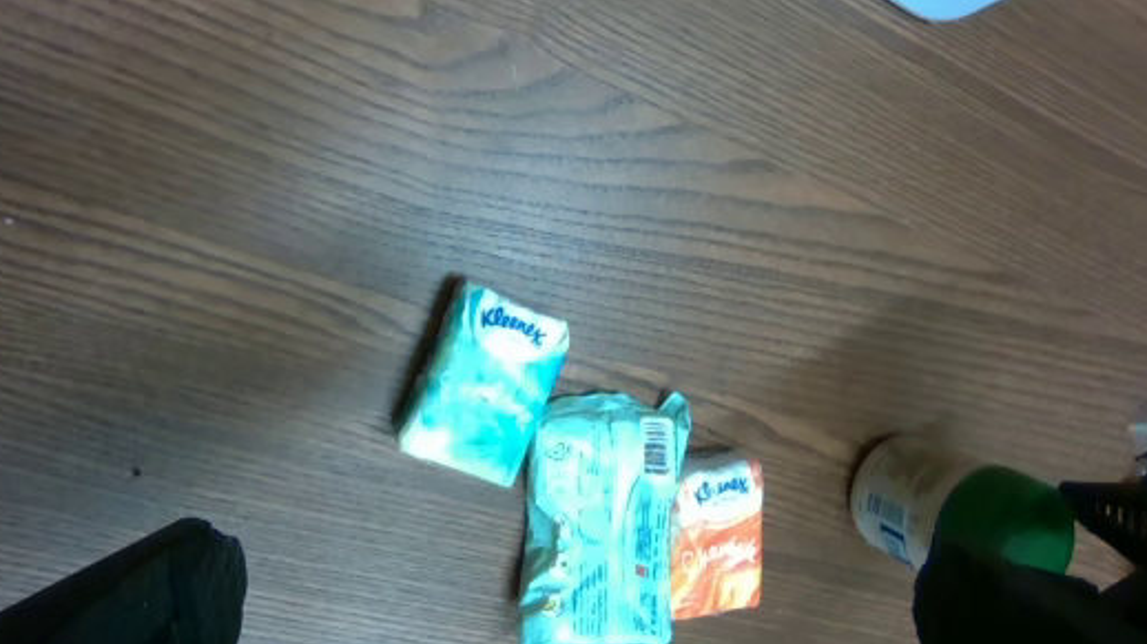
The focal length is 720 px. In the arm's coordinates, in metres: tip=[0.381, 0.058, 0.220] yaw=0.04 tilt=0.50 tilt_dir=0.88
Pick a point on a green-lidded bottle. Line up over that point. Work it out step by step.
Green-lidded bottle: pixel (931, 494)
Going straight down, the gripper lands at: (387, 337)
Offset right in the picture ≈ 0.252 m
Offset up in the picture ≈ -0.079 m
Picture right, in the arm's axes = (cos(yaw), sin(yaw)) = (cos(0.04), sin(0.04)) = (0.999, 0.040)
Picture up, in the arm's axes = (-sin(yaw), cos(yaw)) = (-0.040, 0.999)
Move = offset right * picture right + offset up * picture up = 0.252 * (0.999, 0.040) + (-0.079) * (-0.040, 0.999) = (0.255, -0.069) m
New position = tip + move = (0.381, 0.058) + (0.255, -0.069) = (0.636, -0.011) m
Length of the move = sqrt(0.255^2 + (-0.069)^2) = 0.264 m
Lined up already (within 0.02 m)? 0.264 >= 0.02, so no
